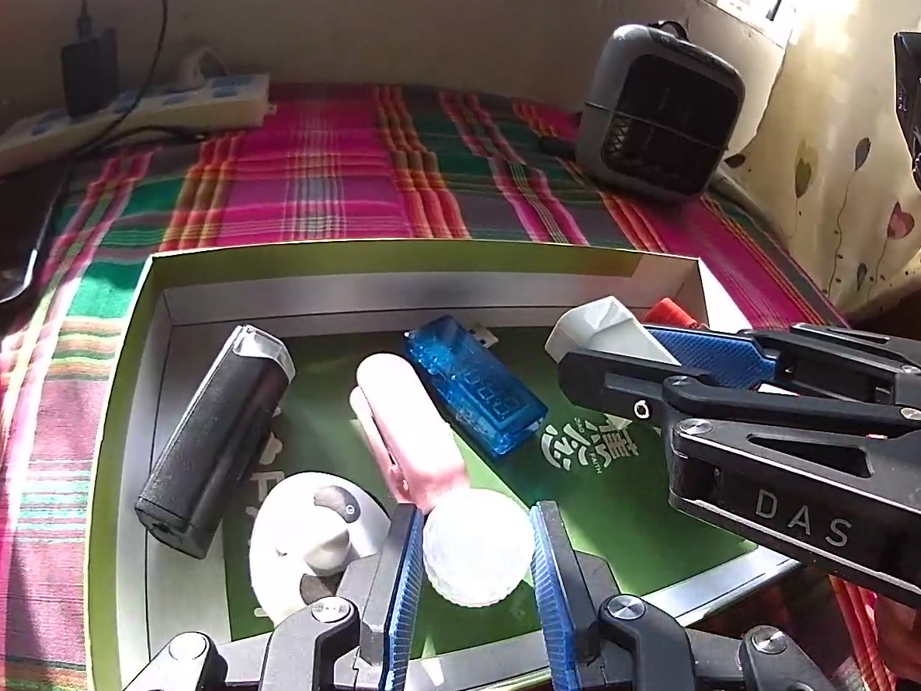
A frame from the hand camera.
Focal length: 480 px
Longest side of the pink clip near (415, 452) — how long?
46 millimeters.
